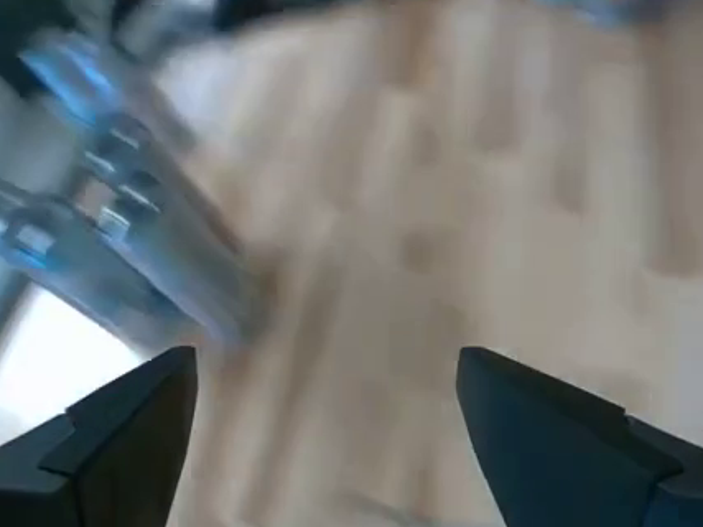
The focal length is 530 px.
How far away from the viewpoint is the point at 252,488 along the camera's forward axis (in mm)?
365

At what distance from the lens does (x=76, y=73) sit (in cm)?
58.3

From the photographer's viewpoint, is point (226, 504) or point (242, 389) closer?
point (226, 504)

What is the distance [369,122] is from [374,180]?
0.084 meters

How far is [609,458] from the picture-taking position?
0.068 meters

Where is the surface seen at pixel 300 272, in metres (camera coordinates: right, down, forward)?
(-0.046, 0.008, 0.466)

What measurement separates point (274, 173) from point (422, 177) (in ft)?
0.537

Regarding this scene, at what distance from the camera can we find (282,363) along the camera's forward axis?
1.372 ft

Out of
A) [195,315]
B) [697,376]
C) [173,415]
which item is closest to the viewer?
[173,415]

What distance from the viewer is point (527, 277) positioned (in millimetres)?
389

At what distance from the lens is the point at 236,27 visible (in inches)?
30.28

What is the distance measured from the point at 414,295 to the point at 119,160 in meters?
0.243

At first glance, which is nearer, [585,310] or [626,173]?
[585,310]

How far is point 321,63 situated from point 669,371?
49.2cm

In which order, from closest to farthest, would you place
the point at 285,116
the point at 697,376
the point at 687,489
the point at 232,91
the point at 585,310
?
the point at 687,489
the point at 697,376
the point at 585,310
the point at 285,116
the point at 232,91

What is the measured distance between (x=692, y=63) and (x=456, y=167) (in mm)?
189

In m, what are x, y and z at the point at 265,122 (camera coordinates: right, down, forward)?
(-0.100, -0.163, 0.617)

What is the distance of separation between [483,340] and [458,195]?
136 millimetres

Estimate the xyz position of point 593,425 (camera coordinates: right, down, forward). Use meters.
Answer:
(0.032, 0.022, 0.075)

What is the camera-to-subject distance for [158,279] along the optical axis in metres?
0.365

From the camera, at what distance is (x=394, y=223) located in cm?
46.2

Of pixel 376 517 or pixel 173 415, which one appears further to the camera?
pixel 376 517

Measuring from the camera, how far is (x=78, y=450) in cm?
5.9
